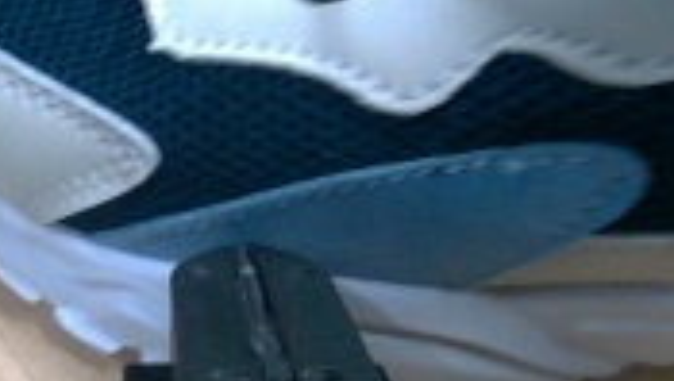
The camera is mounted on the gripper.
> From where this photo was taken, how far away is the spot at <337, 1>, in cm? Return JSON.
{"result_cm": 10.3}
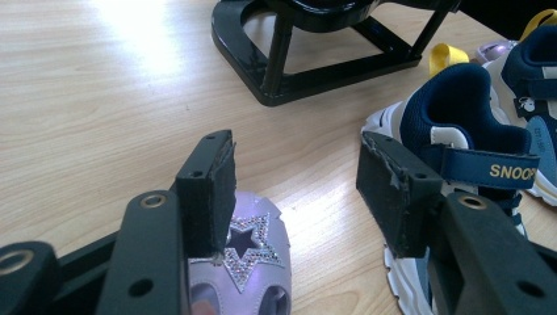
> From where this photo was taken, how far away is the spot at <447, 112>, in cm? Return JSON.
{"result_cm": 23.0}
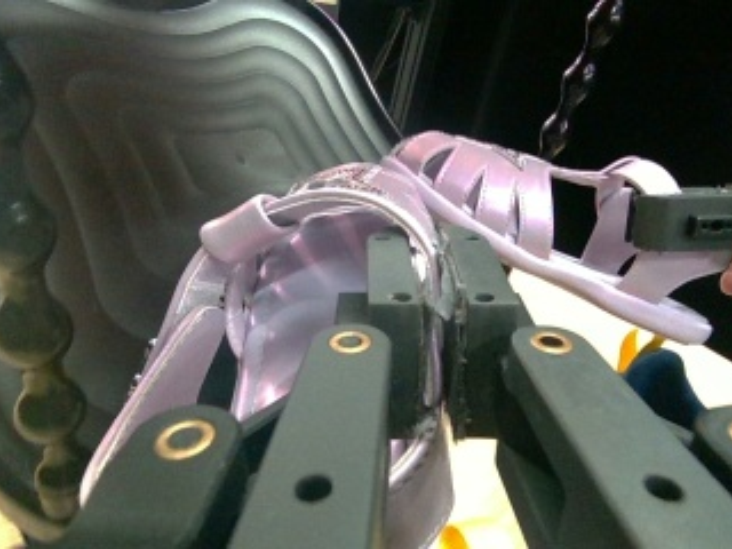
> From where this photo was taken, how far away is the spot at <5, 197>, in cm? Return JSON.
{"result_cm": 10.1}
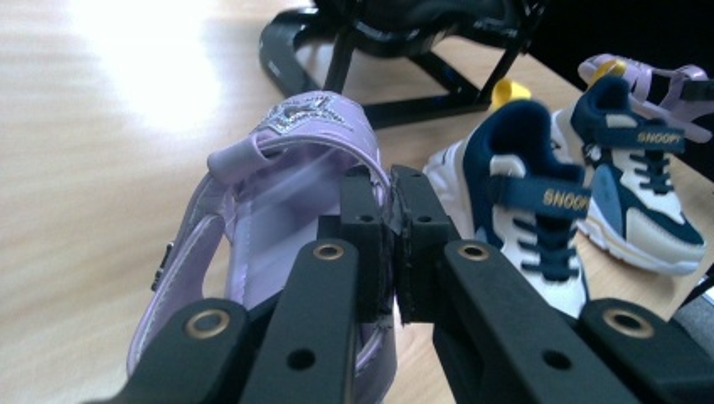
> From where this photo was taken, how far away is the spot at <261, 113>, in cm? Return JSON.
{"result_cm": 33.6}
